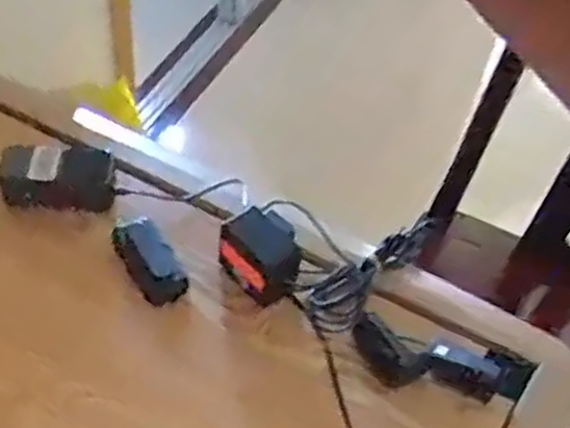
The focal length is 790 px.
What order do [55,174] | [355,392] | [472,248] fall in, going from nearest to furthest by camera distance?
1. [355,392]
2. [55,174]
3. [472,248]

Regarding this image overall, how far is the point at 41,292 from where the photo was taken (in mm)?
837

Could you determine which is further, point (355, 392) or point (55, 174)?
point (55, 174)

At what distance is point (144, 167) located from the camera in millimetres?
950

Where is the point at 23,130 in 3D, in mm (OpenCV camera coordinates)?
(-325, -105, 960)

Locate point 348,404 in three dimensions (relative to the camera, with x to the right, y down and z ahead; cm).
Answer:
(6.1, 18.6, 77.6)

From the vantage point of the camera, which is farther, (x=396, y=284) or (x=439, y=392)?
(x=396, y=284)

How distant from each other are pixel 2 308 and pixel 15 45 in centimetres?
105.1

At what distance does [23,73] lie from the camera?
68.19 inches

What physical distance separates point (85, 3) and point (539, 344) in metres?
1.15

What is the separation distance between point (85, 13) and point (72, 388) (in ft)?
3.57

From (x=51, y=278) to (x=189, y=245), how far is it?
160 mm

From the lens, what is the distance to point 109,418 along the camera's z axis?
0.73 meters

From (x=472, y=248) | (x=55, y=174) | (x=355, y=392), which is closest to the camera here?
(x=355, y=392)

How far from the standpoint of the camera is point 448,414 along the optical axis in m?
0.78

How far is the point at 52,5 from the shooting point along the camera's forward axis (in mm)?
1657

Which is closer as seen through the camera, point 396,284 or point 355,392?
point 355,392

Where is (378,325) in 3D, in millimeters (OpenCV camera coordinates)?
(90, 113, 813)

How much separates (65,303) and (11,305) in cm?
6.0

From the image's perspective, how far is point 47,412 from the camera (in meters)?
0.74

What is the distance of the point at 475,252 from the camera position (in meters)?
1.44

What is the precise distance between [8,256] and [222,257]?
244 mm

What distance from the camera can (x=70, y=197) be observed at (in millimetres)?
878
